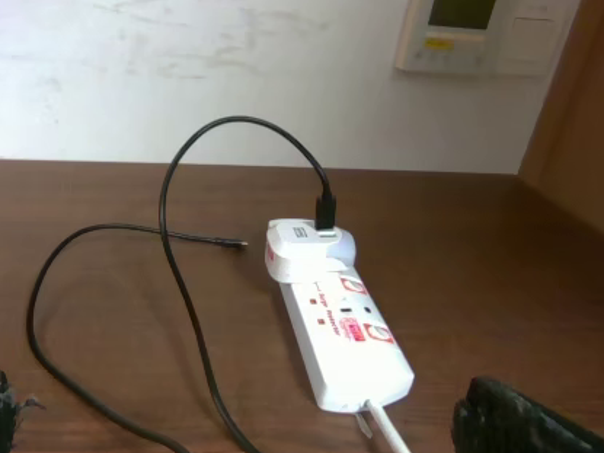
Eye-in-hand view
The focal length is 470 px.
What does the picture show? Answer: A white power strip with a plugged-in adapter and a looping black cable on a brown wooden surface against a white wall.
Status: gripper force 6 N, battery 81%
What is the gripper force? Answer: 6 N
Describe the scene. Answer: A white power strip with red markings lies on a dark brown wooden surface, with a white adapter plugged into its far end. A black cable runs from the adapter and loops across the surface to the left. Behind it is a white wall with a light-coloured panel that has a dark screen, and dark objects show at the lower corners of the view.
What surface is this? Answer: A dark brown wooden surface
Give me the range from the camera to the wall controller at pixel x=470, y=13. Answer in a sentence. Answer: The depth is 60.2 cm.
